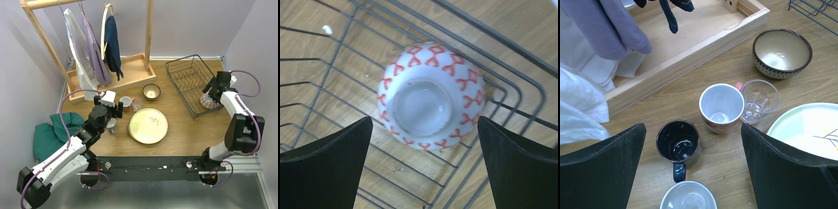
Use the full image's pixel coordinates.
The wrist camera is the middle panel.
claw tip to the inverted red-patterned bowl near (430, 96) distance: 0.02 meters
